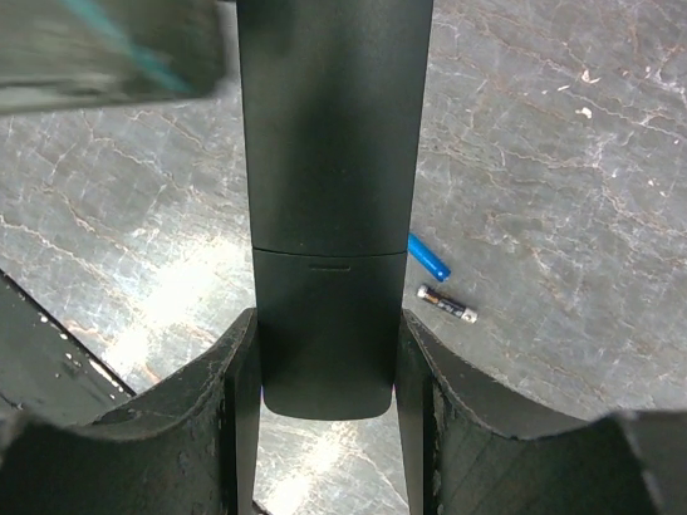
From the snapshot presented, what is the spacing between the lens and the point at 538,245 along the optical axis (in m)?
0.334

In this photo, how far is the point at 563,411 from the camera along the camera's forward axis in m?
0.330

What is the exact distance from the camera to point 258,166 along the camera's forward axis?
10.8 centimetres

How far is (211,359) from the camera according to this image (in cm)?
10.3

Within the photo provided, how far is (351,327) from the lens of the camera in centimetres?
12.5

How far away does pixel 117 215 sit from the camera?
1.122 ft

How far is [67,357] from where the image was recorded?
1.110 feet

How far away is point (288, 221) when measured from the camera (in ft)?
0.367

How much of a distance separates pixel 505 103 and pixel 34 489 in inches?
13.90

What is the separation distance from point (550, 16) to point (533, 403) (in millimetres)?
340

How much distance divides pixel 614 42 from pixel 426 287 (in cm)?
21.3

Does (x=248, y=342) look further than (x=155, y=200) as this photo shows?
No

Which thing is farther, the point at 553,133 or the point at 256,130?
the point at 553,133

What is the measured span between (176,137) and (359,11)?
11.08 inches

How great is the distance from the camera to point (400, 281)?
126mm

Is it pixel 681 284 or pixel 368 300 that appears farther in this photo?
pixel 681 284

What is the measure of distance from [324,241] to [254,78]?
0.125 feet

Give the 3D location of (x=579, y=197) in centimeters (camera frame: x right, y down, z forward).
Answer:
(16.0, -4.1, 33.4)

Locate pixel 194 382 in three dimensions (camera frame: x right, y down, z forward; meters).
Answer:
(-0.028, 0.023, 0.091)

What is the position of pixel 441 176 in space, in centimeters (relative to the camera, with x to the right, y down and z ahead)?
(6.7, -5.5, 33.7)

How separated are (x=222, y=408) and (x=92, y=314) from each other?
30.1cm
